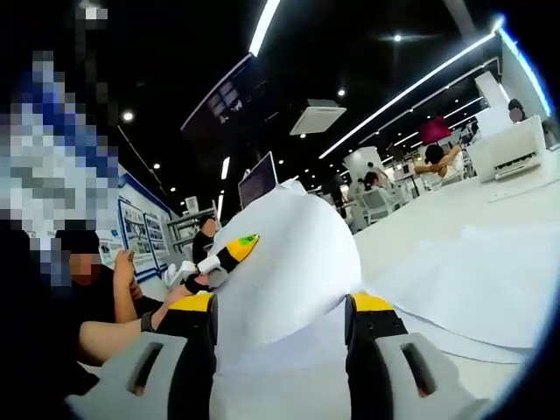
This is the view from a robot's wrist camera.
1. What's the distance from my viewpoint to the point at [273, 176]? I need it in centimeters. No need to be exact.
66 centimeters
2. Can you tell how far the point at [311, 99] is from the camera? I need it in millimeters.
2736 millimeters
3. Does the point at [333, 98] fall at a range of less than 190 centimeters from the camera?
no
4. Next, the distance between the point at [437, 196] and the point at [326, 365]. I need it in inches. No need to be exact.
32 inches
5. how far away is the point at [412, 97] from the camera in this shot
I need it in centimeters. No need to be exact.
297 centimeters
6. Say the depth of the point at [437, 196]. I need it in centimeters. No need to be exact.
58 centimeters
